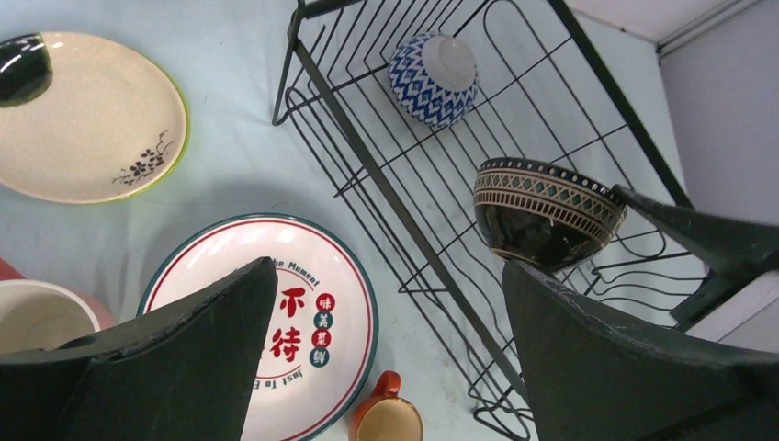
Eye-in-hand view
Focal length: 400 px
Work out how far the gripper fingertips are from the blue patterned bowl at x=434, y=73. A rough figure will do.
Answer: 337 mm
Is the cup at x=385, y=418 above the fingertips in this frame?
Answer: no
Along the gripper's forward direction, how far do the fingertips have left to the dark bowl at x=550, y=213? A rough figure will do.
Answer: 85 mm
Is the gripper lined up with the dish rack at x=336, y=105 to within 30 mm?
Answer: no
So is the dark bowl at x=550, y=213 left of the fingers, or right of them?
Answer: right
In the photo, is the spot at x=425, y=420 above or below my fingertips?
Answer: below
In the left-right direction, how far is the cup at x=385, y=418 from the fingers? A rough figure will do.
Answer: left 4 mm
